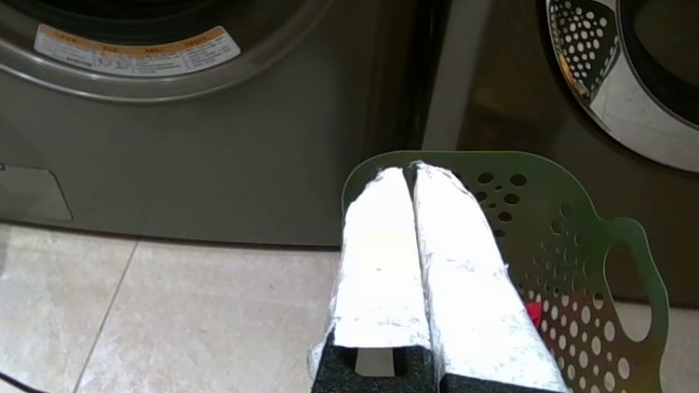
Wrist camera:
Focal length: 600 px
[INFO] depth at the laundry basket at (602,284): 58.6 cm
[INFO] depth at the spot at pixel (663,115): 63.4 cm
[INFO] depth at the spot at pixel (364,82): 69.6 cm
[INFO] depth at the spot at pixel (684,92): 62.5 cm
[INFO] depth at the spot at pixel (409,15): 65.4 cm
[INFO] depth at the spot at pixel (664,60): 59.8 cm
